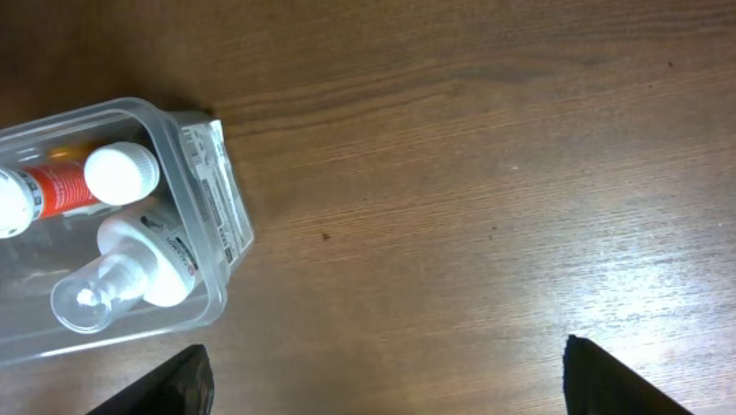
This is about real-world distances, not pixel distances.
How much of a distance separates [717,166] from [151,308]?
1.269ft

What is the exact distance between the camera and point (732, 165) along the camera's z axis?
1.003 feet

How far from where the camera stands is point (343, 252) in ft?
1.134

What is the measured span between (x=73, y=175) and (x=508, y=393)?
348mm

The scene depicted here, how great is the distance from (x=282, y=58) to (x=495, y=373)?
29.5 centimetres

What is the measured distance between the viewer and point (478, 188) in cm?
32.4

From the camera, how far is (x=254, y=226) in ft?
1.137

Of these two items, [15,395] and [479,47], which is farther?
[15,395]

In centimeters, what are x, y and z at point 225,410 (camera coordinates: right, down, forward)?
(-12.6, 18.0, 39.5)

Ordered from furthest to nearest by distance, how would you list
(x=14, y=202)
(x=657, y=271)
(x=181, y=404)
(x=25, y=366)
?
(x=25, y=366) > (x=657, y=271) > (x=14, y=202) > (x=181, y=404)

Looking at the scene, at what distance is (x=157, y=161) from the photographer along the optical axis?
0.818 ft

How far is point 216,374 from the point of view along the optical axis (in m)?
0.386

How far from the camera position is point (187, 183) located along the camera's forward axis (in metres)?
0.239

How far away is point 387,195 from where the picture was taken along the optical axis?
1.086ft

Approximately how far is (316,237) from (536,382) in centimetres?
21.5

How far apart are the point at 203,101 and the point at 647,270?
35.1 cm

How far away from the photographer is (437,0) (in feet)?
0.963

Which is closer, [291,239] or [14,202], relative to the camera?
[14,202]

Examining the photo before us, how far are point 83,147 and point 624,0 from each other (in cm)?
34.4

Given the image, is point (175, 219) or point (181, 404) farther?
point (175, 219)

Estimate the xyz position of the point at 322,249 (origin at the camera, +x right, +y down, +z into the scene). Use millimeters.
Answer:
(-36, 32, 347)

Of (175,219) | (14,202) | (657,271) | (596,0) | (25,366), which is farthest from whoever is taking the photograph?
(25,366)

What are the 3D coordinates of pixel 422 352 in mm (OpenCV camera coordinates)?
(44, 118, 364)
